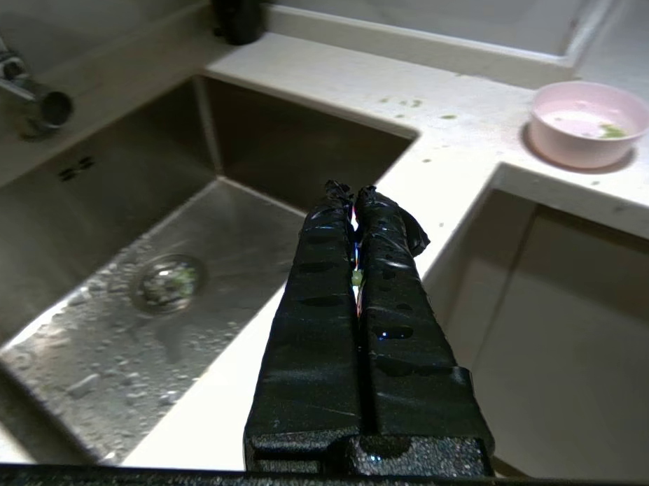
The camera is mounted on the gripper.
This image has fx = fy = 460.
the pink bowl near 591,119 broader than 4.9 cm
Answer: Yes
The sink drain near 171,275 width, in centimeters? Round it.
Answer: Best guess: 11 cm.
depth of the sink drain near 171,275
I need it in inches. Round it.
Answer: About 28 in from the camera.
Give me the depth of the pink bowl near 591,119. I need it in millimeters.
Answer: Roughly 527 mm from the viewpoint.
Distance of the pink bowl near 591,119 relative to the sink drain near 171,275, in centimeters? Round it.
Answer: I get 60 cm.
